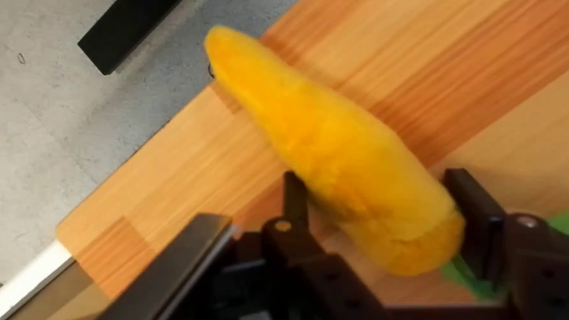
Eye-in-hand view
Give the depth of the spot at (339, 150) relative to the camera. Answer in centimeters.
About 14.6cm
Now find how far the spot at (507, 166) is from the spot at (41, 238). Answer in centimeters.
About 99.6cm
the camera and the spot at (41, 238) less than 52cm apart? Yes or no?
No
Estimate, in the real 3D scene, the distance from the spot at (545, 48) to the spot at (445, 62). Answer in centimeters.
About 3.2cm
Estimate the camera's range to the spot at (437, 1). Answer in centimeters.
About 15.6cm
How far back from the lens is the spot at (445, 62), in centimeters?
About 16.1cm
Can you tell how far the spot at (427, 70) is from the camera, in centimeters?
About 16.3cm
